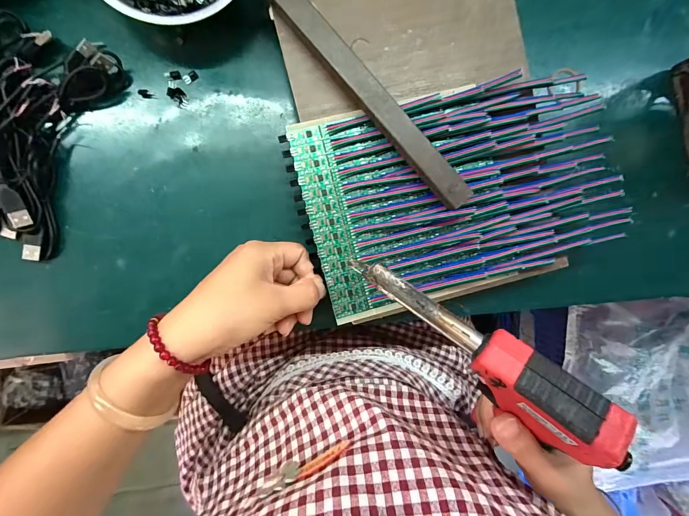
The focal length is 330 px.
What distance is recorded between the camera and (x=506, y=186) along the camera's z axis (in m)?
0.28

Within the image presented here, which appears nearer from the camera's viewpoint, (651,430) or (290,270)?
(290,270)

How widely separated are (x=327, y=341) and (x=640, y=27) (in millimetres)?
459

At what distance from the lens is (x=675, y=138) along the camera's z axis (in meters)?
0.34

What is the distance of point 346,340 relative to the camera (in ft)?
1.34

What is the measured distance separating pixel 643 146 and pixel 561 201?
0.546 feet

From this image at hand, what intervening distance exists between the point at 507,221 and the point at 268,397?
0.982 ft

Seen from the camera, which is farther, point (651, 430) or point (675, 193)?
point (651, 430)

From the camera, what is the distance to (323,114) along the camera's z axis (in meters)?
0.27

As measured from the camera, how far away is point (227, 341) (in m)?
0.22

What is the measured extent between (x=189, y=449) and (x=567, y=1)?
62.1 cm

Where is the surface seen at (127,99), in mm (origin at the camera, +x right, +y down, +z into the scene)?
(-185, -135, 285)

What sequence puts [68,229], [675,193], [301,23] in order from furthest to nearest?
[675,193]
[68,229]
[301,23]

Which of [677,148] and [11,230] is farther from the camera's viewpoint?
[677,148]

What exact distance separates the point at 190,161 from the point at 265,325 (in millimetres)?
164

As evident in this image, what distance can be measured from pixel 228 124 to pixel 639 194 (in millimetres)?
417

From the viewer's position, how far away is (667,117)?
0.34 meters

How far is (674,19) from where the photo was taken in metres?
0.33

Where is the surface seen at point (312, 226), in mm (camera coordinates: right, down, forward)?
(-26, -26, 269)

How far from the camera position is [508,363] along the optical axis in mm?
190

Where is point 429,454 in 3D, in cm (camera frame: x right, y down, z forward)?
(5.5, 12.7, 21.6)

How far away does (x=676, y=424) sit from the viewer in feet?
2.31

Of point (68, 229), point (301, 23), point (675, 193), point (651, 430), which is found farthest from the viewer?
point (651, 430)
